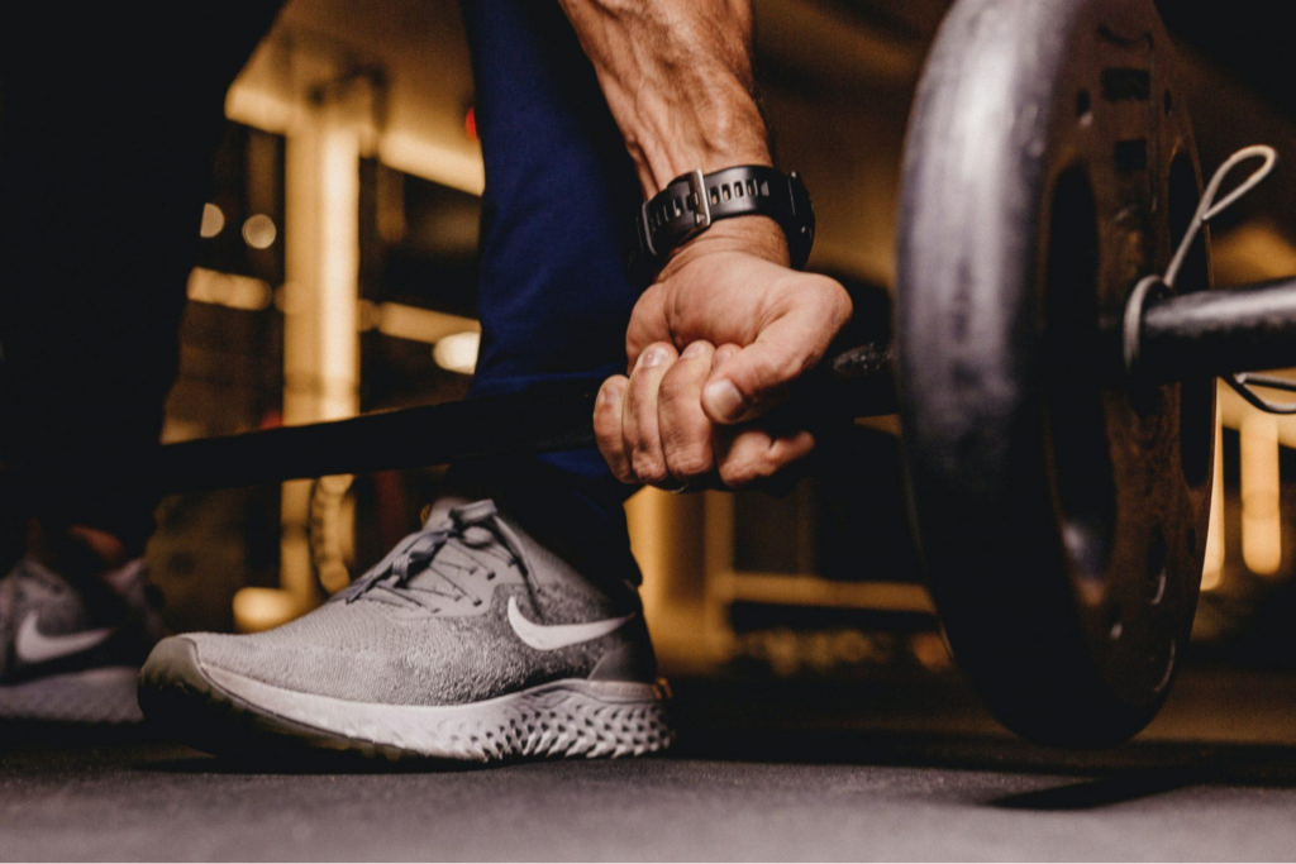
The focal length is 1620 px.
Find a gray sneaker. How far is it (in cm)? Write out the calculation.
Position in the image: (432, 659)
Opposite edges: (141, 683), (649, 644)
Size in the image = sqrt((649 - 141)^2 + (683 - 644)^2) = 509 px
Real size: about 26.0 cm
Distance = focal length * real size / size in the image = 1620 * 26.0 / 509 = 82.8 cm
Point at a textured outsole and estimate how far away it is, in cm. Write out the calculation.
Position in the image: (396, 724)
Opposite edges: (141, 701), (672, 736)
Size in the image = sqrt((672 - 141)^2 + (736 - 701)^2) = 532 px
Real size: about 25.7 cm
Distance = focal length * real size / size in the image = 1620 * 25.7 / 532 = 78.3 cm
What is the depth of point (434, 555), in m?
0.866
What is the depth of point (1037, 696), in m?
0.629
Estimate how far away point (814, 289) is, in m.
0.723
